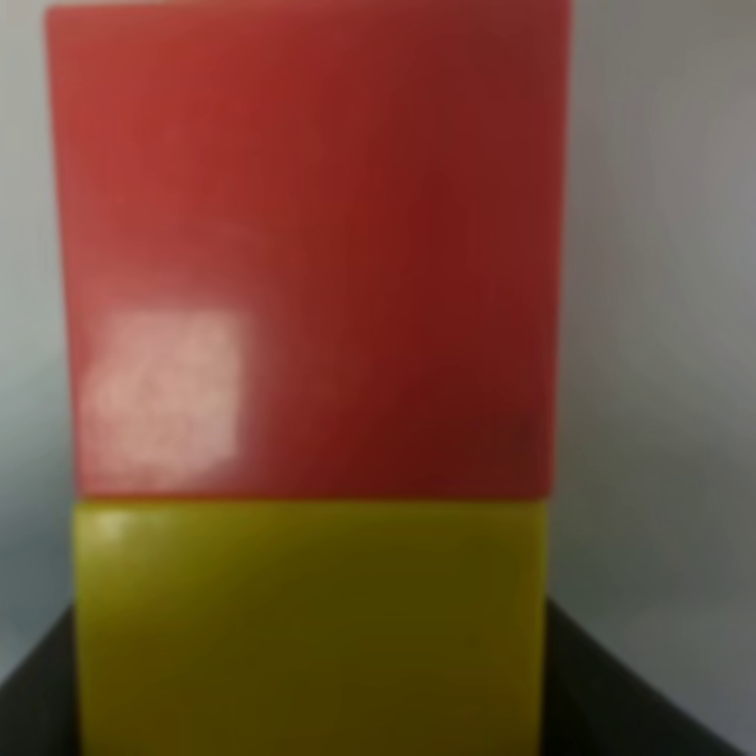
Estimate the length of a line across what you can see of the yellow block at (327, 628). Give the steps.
Physical size ~ 4.5 cm
Edges: (76, 628), (544, 628)
Size in pixels = 544 - 76 = 468 px
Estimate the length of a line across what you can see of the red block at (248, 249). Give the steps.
Physical size ~ 4.5 cm
Edges: (65, 249), (558, 249)
Size in pixels = 558 - 65 = 493 px
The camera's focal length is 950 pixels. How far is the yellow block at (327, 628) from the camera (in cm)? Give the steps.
Depth = focal length * physical size / size in pixels = 950 * 4.5 / 468 = 9.1 cm
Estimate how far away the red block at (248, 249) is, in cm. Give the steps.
Depth = focal length * physical size / size in pixels = 950 * 4.5 / 493 = 8.7 cm
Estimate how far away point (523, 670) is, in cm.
9.2
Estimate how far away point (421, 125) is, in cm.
8.5
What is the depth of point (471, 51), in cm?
8.4
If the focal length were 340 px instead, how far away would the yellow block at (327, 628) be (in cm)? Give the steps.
Depth = focal length * physical size / size in pixels = 340 * 4.5 / 468 = 3.3 cm
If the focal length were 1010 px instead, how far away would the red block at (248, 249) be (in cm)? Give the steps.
Depth = focal length * physical size / size in pixels = 1010 * 4.5 / 493 = 9.2 cm
